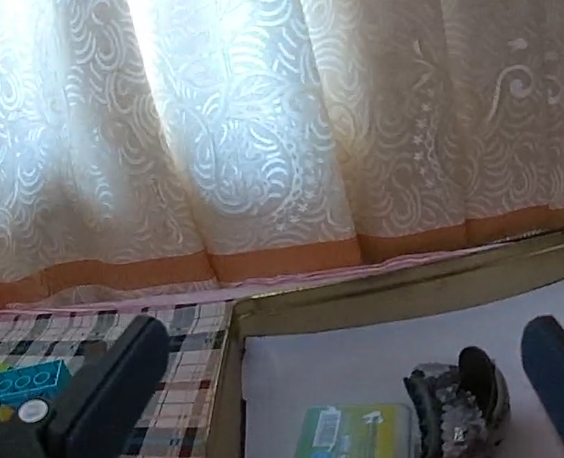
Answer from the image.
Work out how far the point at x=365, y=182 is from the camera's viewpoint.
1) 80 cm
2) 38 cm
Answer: 2) 38 cm
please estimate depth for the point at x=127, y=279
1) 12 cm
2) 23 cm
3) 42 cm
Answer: 3) 42 cm
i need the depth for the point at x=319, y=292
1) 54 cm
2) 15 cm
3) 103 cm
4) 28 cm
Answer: 4) 28 cm
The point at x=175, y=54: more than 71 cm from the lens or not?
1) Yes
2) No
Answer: 2) No
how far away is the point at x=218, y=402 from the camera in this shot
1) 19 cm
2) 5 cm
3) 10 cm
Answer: 1) 19 cm
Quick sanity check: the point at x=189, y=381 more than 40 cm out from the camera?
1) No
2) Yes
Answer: 1) No
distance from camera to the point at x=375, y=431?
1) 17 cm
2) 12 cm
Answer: 1) 17 cm
